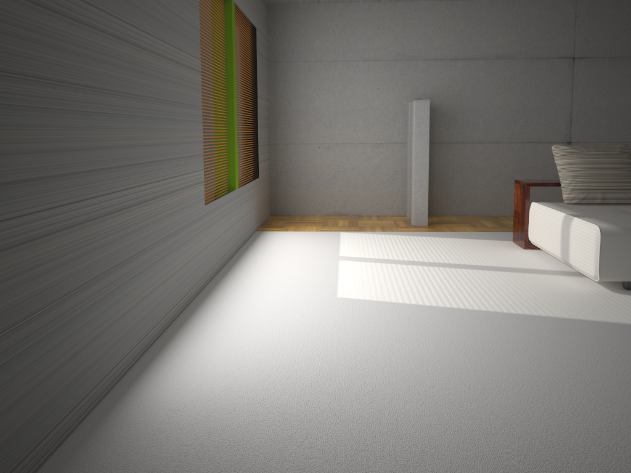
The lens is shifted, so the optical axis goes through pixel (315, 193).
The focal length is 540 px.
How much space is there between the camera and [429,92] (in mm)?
8037

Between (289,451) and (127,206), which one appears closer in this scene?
(289,451)

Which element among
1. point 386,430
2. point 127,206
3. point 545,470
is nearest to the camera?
point 545,470

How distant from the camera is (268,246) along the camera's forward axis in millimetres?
6043

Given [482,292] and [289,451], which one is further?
[482,292]

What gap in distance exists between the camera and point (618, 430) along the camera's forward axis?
2.29m

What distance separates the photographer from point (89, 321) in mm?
2441

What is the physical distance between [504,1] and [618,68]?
191 centimetres

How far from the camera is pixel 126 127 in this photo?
2859 mm

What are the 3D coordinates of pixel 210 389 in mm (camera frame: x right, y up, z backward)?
(-516, -966, -2675)

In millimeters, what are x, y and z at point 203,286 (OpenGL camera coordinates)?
(-906, -759, -4410)

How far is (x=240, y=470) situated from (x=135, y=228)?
4.78ft

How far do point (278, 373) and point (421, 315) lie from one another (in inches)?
50.5

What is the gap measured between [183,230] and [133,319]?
1014 millimetres

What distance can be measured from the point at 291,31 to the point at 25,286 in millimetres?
6710

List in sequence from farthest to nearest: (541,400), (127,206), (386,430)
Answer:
(127,206), (541,400), (386,430)

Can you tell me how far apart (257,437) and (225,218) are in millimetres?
3110

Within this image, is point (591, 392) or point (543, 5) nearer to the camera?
point (591, 392)

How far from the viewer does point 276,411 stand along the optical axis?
246cm

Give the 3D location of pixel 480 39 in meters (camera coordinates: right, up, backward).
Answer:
(2.40, 2.24, -7.92)

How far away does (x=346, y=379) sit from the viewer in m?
2.78

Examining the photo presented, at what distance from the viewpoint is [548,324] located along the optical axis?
354cm

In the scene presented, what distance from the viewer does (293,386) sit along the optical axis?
106 inches
